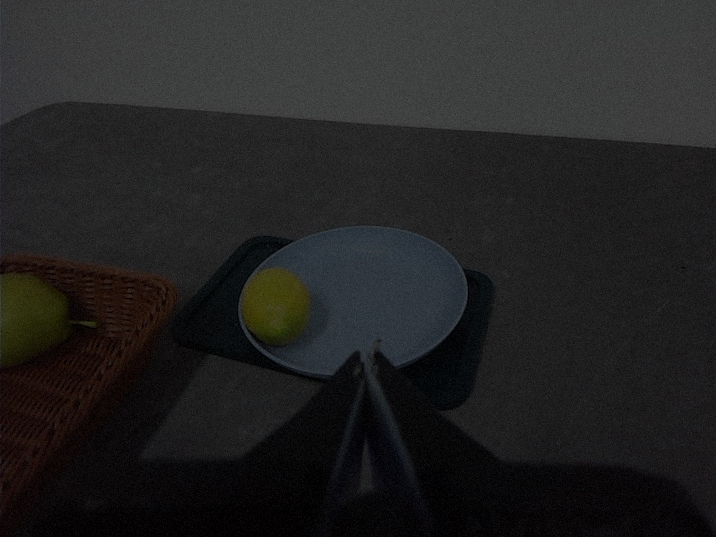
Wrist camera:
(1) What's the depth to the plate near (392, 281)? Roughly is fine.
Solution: ~477 mm.
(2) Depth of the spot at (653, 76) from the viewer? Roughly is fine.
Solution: ~656 mm.
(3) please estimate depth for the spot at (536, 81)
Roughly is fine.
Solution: ~699 mm.
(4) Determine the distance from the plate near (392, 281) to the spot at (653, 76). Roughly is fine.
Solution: ~470 mm.
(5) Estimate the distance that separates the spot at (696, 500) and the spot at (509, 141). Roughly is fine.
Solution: ~526 mm.
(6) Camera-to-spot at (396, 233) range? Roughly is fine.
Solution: ~505 mm.
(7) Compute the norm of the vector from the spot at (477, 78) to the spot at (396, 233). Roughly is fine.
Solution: ~341 mm.
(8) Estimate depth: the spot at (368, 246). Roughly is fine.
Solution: ~509 mm.
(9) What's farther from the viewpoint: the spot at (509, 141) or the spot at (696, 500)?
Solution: The spot at (509, 141).
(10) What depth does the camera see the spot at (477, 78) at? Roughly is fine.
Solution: ~719 mm.
